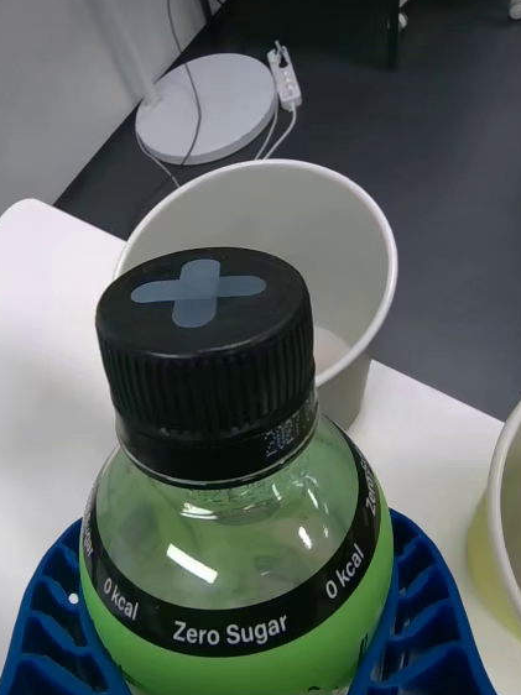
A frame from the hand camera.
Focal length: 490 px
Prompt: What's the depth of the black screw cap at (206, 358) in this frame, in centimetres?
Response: 7.3 cm.

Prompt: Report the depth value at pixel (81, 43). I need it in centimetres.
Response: Around 166.8 cm.

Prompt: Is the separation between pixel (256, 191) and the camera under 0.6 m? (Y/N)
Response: Y

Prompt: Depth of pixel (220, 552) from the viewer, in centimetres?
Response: Roughly 8.8 cm.

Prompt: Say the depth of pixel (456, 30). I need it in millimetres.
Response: Somewhere near 1839 mm.

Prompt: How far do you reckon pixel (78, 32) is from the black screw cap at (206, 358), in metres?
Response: About 2.003 m.

